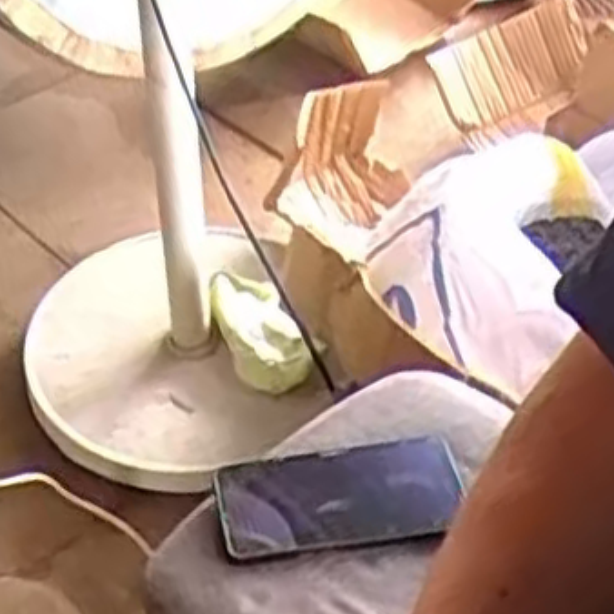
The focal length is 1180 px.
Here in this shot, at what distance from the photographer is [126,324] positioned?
1166 mm

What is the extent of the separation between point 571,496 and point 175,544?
1.277 ft

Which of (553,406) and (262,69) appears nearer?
(553,406)

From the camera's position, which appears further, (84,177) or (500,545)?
(84,177)

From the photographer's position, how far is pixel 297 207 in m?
1.22

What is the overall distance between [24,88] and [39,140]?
124mm

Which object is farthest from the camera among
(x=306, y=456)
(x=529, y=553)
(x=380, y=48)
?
(x=380, y=48)

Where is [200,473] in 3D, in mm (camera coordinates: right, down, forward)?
(-97, 152, 1069)

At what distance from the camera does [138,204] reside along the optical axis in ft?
4.39

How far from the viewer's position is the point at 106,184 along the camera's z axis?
1.36 m

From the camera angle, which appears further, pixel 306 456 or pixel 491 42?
pixel 491 42

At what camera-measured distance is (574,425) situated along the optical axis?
44.9cm

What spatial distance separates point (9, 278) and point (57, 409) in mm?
251

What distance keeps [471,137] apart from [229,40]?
0.30m

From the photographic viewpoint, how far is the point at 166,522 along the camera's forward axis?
1.05 m

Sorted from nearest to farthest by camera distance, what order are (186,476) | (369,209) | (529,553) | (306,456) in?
(529,553) → (306,456) → (186,476) → (369,209)

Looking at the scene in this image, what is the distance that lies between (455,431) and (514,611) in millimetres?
406

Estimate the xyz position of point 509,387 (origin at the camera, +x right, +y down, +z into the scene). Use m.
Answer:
(0.156, 0.063, 0.932)

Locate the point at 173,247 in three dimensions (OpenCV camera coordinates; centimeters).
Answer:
(-12.5, -5.5, 110.3)

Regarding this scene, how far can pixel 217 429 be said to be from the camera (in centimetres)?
109.6

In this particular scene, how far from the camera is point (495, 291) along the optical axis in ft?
3.39

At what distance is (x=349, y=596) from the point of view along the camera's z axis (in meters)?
0.73

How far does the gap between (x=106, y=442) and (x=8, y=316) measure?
0.26m
